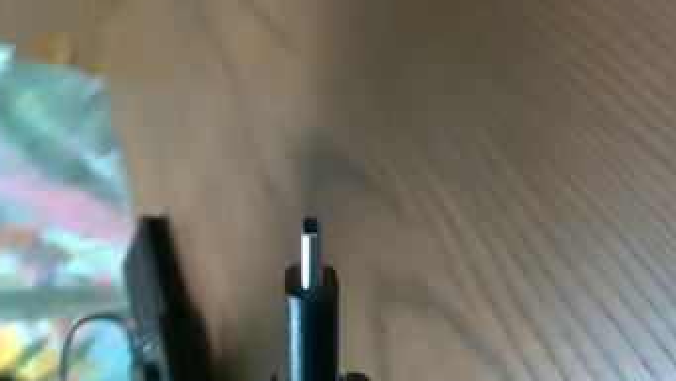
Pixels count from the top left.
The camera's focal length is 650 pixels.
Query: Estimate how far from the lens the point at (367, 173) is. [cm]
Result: Somewhere near 29.8 centimetres.
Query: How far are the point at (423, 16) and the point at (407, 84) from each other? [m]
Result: It comes to 0.029 metres.
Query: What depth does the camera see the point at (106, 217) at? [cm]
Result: Its depth is about 96.5 centimetres.
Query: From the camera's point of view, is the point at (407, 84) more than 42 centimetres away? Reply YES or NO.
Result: NO
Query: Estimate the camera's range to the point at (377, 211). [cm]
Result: Roughly 28.9 centimetres from the viewpoint.
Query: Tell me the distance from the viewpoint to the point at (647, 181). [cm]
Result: 18.9 centimetres, roughly.
